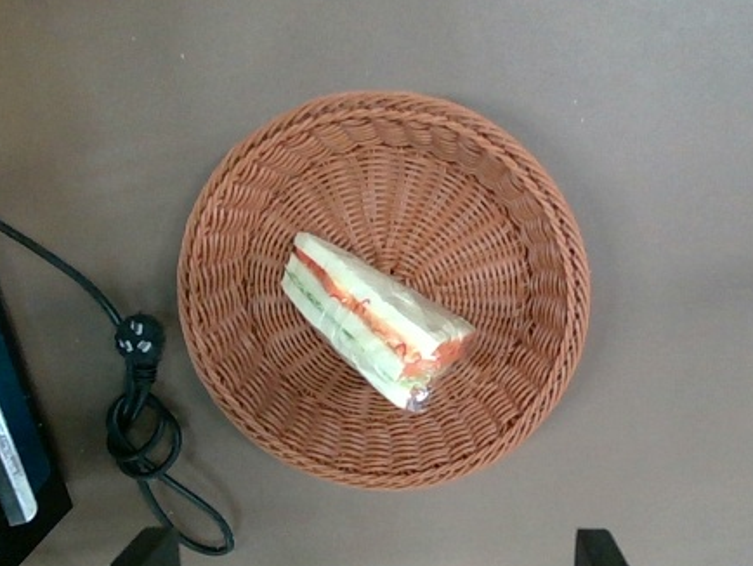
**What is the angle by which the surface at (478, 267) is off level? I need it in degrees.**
About 0°.

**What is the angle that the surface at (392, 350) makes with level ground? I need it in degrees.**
About 39°.

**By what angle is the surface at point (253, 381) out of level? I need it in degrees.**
About 59°.

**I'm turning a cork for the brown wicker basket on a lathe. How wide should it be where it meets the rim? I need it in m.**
About 0.274 m.

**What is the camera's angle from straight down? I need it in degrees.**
About 15°.

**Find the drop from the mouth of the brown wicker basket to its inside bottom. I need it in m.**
About 0.044 m.

